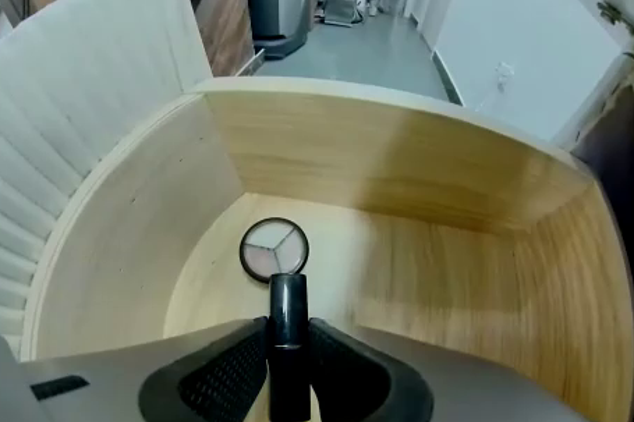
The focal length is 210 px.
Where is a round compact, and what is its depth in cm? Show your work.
Pixel: (275, 251)
Opposite edges: (240, 260), (305, 237)
Apparent size = √((305 - 240)² + (260 - 237)²) = 69 px
Real size ≈ 5.0 cm
Distance = focal length × real size / apparent size = 210 × 5.0 / 69 = 15.2 cm
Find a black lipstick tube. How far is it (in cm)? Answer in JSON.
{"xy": [286, 340], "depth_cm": 10.6}
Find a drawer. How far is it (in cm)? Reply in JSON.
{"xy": [443, 272], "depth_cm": 14.4}
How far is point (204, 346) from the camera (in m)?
0.072
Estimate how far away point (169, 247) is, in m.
0.137
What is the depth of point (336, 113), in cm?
10.0
